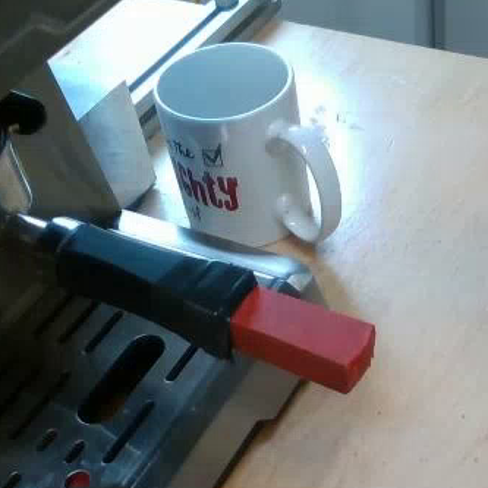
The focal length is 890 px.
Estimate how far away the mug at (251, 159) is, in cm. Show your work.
Actual size: about 12.1 cm
Opposite edges: (216, 44), (276, 241)
Apparent size = sqrt((276 - 216)^2 + (241 - 44)^2) = 206 px
Depth = focal length * actual size / apparent size = 890 * 12.1 / 206 = 52.3 cm
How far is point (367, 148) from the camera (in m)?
0.611
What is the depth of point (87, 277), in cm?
32.0
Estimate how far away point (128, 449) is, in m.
0.386
